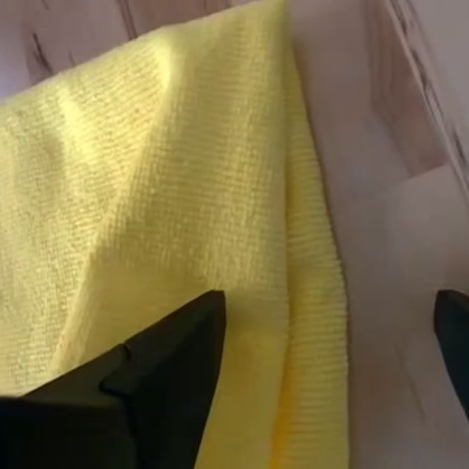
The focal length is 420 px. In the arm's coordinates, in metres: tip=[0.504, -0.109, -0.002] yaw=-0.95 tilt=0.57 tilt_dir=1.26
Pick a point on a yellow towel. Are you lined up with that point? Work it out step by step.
Yellow towel: at (134, 156)
Going straight down, the gripper lands at: (342, 310)
Offset right in the picture ≈ -0.054 m
Offset up in the picture ≈ 0.042 m
Picture right, in the arm's axes = (cos(yaw), sin(yaw)) = (cos(-0.95), sin(-0.95)) = (0.582, -0.813)
Picture up, in the arm's axes = (-sin(yaw), cos(yaw)) = (0.813, 0.582)
Move = offset right × picture right + offset up × picture up = -0.054 × (0.582, -0.813) + 0.042 × (0.813, 0.582) = (0.003, 0.068) m
Goal = tip + move = (0.504, -0.109) + (0.003, 0.068) = (0.507, -0.041) m
Length of the move = √(0.003² + 0.068²) = 0.068 m
Lined up (within 0.02 m)? 0.068 ≥ 0.02, so no
